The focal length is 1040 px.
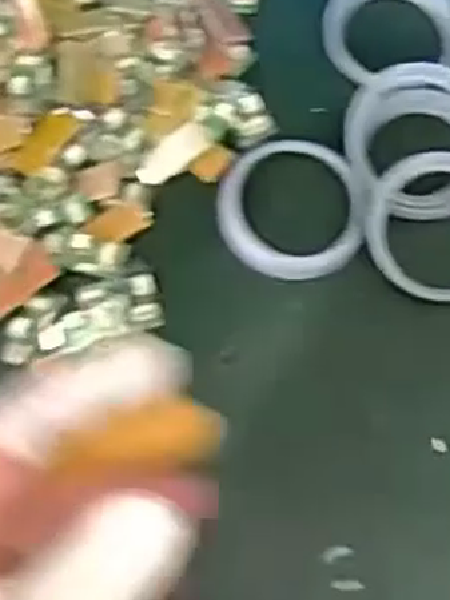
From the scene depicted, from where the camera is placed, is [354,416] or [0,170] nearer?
[354,416]

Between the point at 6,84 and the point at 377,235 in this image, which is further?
the point at 6,84

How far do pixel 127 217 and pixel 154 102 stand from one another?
0.052 m

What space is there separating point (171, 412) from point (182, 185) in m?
0.148

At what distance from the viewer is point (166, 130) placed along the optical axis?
448 mm

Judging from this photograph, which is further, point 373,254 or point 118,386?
point 373,254

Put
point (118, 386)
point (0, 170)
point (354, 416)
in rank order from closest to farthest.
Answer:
point (118, 386), point (354, 416), point (0, 170)

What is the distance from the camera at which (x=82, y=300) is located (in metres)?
0.425

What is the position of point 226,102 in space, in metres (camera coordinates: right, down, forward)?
(0.000, -0.086, 0.448)

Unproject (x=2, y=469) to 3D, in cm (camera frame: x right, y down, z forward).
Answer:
(-5.8, 4.4, 28.0)

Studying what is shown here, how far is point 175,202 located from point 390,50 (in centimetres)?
11.8

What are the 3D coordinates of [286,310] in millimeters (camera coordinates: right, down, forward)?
(25, 4, 416)

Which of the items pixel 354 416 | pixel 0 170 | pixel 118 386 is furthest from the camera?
pixel 0 170

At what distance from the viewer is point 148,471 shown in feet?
1.016

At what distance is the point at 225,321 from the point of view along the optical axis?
1.363 ft

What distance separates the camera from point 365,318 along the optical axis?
0.409 m

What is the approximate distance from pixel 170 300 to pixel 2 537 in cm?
15.4

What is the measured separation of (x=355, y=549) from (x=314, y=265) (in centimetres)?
10.9

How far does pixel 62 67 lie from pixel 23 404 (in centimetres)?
21.2

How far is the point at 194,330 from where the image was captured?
0.413m

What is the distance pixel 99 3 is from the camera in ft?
1.564

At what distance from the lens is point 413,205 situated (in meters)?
0.420

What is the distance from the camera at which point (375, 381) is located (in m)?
0.401
